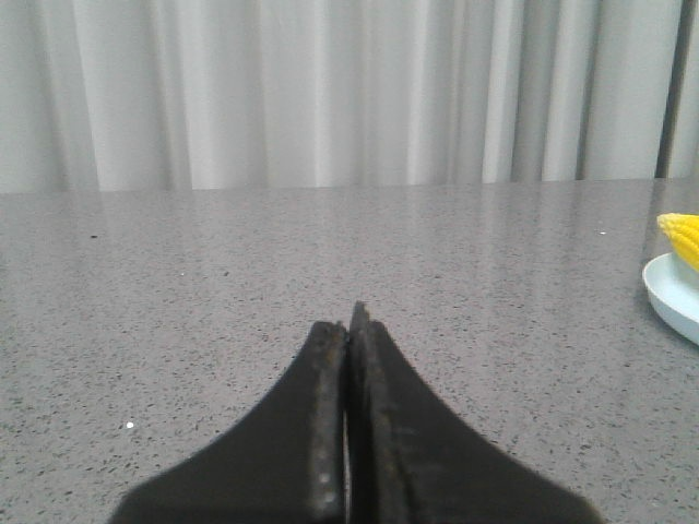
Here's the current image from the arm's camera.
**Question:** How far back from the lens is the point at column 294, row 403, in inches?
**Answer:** approx. 3.3 in

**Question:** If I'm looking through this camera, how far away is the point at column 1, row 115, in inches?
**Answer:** approx. 28.6 in

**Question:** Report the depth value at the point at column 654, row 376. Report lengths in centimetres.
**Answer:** approx. 29.7 cm

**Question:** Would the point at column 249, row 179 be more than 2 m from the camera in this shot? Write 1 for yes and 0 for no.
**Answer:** 0

